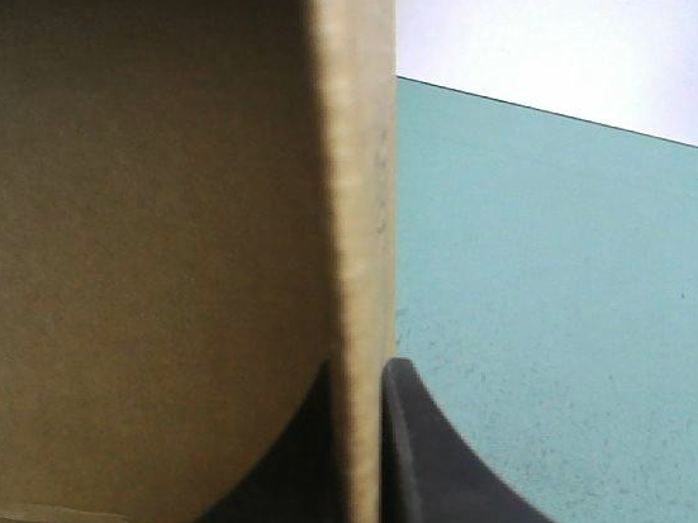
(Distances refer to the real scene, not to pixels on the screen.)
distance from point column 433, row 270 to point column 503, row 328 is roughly 6.2 centimeters
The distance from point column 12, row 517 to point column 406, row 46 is 45.5 centimeters.
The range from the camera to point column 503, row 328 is 42.9 centimeters.
